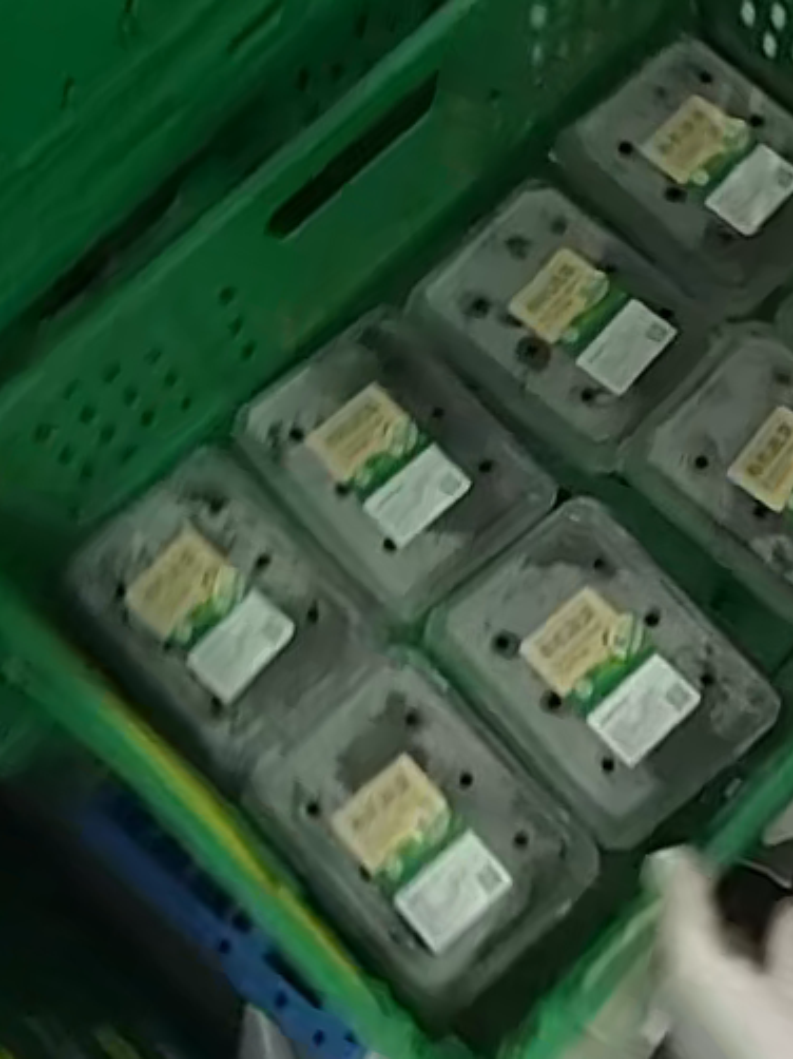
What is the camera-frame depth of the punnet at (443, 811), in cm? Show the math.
Edges: (312, 718), (525, 952)
True size parallel to the image plane ≈ 17.3 cm
Size in the image = √((525 - 312)² + (952 - 718)²) = 316 px
Focal length ≈ 1220 px
Distance = focal length × true size / size in the image = 1220 × 17.3 / 316 = 66.8 cm
